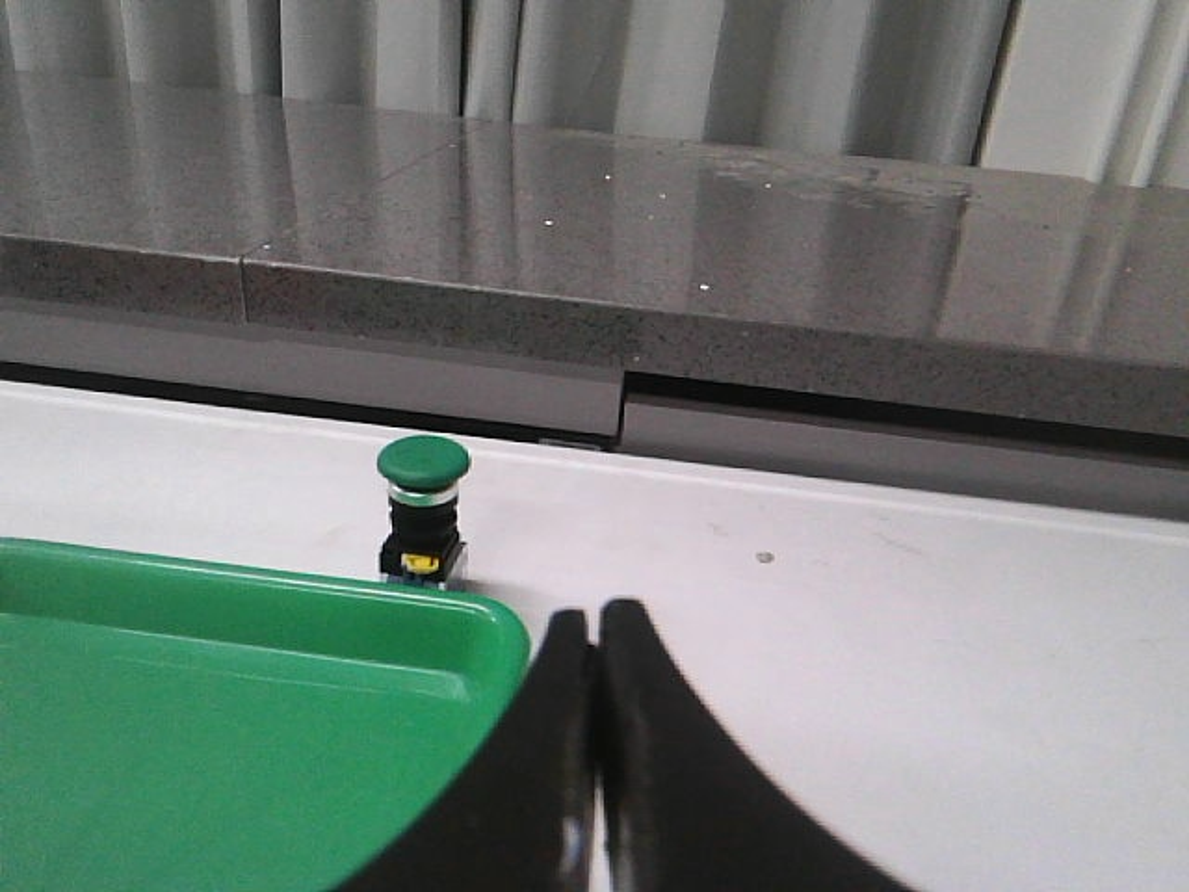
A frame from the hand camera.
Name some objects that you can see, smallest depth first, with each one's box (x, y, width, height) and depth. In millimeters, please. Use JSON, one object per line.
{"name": "green tray", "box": [0, 539, 528, 353], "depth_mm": 338}
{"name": "green and black knob", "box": [377, 435, 93, 152], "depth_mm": 383}

